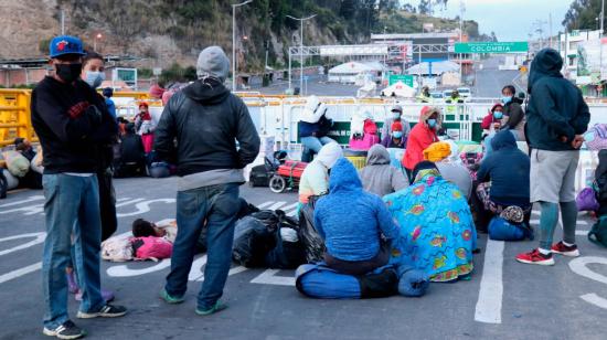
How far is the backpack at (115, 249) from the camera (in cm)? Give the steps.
Edges: (101, 249), (132, 249)
Real span ~ 32.5 cm
Span in the image = 132 - 101 = 31 px
Focal length ~ 680 px
Distance = focal length * real span / span in the image = 680 * 32.5 / 31 = 712.9 cm
